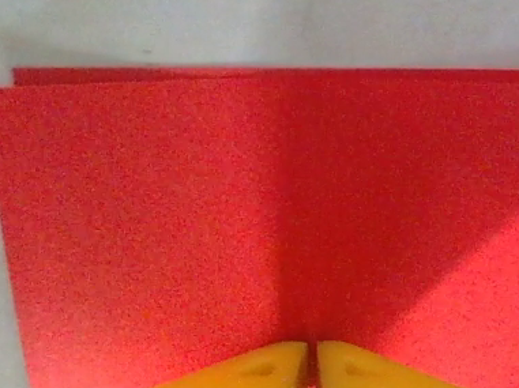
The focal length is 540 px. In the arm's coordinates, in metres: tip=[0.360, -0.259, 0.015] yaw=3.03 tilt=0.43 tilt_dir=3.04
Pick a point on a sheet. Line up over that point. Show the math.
Sheet: pixel (313, 207)
Where the gripper would land: (308, 366)
Offset right in the picture: about -0.001 m
Offset up in the picture: about 0.032 m
Picture right, in the arm's axes = (cos(yaw), sin(yaw)) = (cos(3.03), sin(3.03)) = (-0.994, 0.111)
Picture up, in the arm's axes = (-sin(yaw), cos(yaw)) = (-0.111, -0.994)
Move = offset right * picture right + offset up * picture up = -0.001 * (-0.994, 0.111) + 0.032 * (-0.111, -0.994) = (-0.003, -0.032) m
Goal = tip + move = (0.360, -0.259) + (-0.003, -0.032) = (0.357, -0.291) m
Length of the move = sqrt((-0.003)^2 + (-0.032)^2) = 0.032 m
Already lined up (within 0.02 m)? 0.032 >= 0.02, so no
